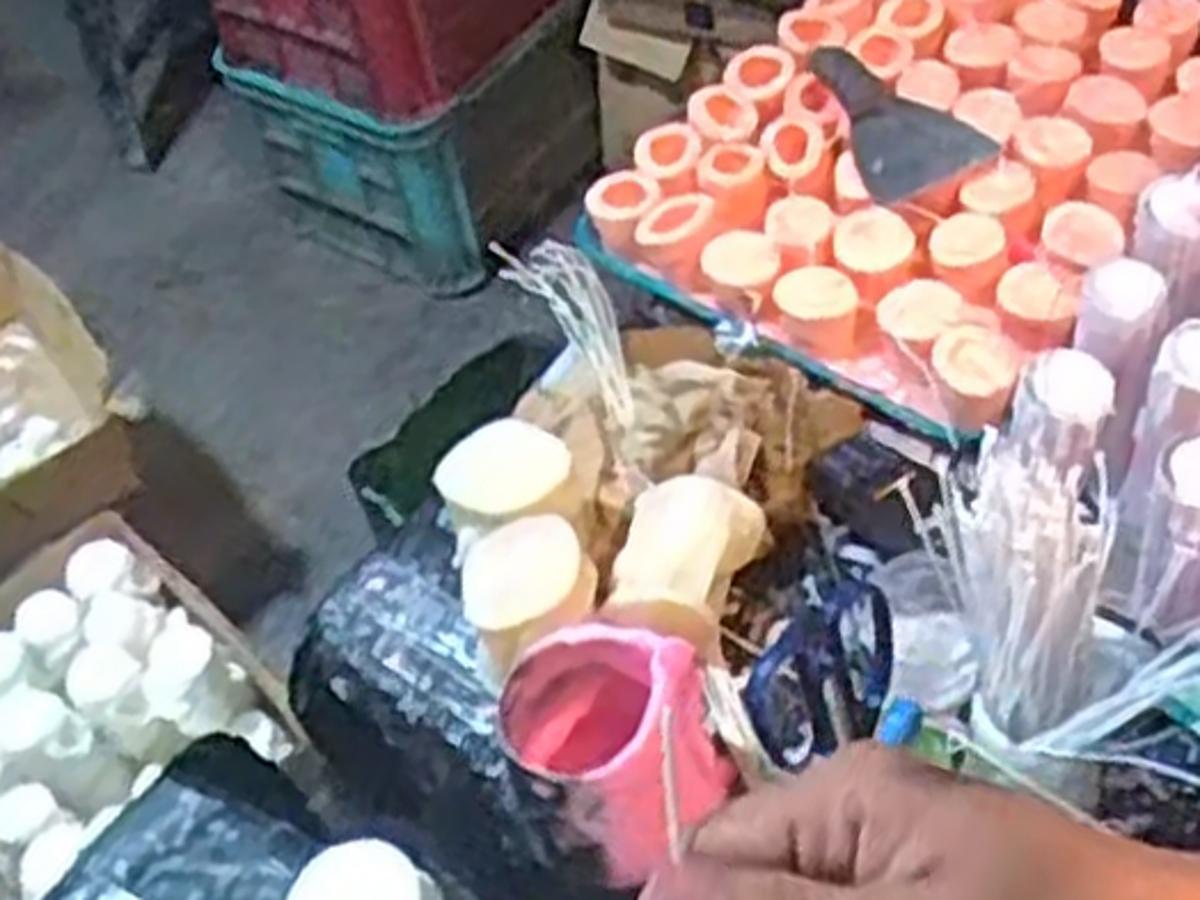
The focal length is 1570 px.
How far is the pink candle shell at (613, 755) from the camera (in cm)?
74.3
